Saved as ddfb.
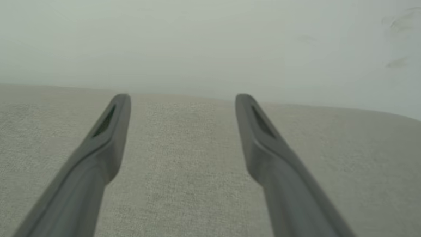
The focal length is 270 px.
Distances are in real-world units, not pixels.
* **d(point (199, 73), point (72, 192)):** 23.8 inches.
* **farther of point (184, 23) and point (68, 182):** Point (184, 23).
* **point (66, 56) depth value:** 25.6 inches.
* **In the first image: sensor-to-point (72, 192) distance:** 2.6 inches.
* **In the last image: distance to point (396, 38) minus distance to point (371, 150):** 7.8 inches.
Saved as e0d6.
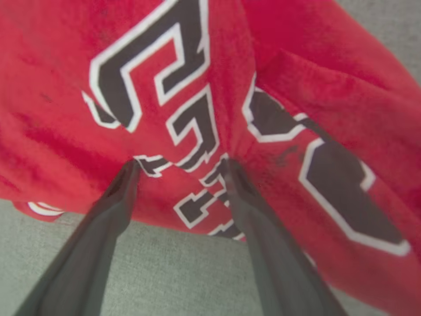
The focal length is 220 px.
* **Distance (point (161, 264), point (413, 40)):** 6.8 inches.
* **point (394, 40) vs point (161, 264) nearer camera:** Point (394, 40).
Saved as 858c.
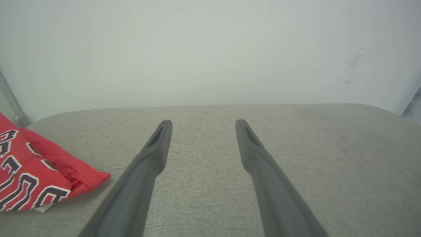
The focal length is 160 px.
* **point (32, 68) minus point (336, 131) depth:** 6.8 inches.
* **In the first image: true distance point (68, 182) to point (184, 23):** 22.5 inches.
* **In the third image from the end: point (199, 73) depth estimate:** 25.8 inches.
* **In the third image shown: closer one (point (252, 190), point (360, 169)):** Point (252, 190).
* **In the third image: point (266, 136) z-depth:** 13.1 inches.
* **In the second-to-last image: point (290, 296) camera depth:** 2.3 inches.
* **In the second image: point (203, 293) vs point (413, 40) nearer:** Point (413, 40).
